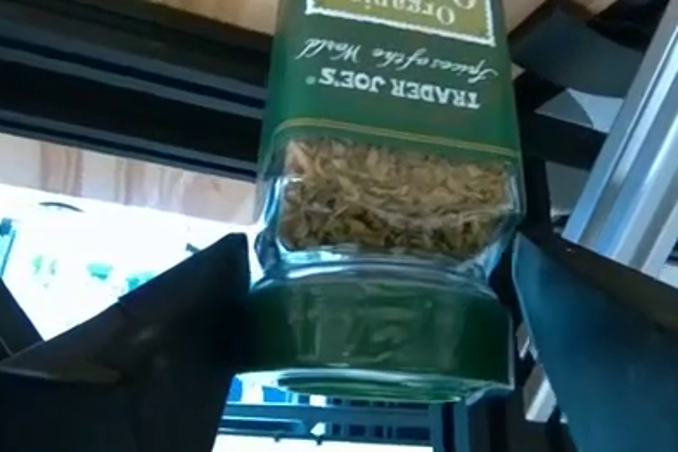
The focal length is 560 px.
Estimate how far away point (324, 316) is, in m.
0.081
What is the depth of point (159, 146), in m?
0.221
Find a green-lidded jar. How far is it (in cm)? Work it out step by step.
Pixel: (393, 201)
Edges: (267, 114), (515, 131)
Span in pixels = √((515 - 267)² + (131 - 114)²) = 249 px
Physical span ≈ 4.3 cm
Depth = focal length · physical span / span in pixels = 560 · 4.3 / 249 = 9.7 cm
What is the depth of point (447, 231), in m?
0.090
